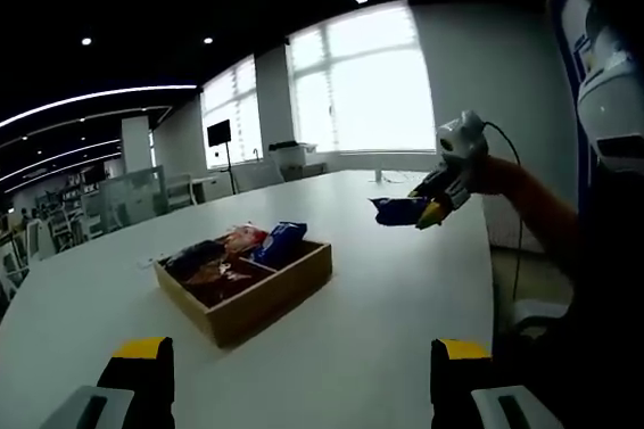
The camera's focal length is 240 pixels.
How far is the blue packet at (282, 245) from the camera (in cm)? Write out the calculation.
Physical size ~ 4.0 cm
Edges: (270, 234), (290, 252)
Size in the image = sqrt((290 - 270)**2 + (252 - 234)**2) = 27 px
Distance = focal length * physical size / size in the image = 240 * 4.0 / 27 = 35.6 cm
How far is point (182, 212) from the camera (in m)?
0.99
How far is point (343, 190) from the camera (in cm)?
105.2
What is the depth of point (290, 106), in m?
2.78
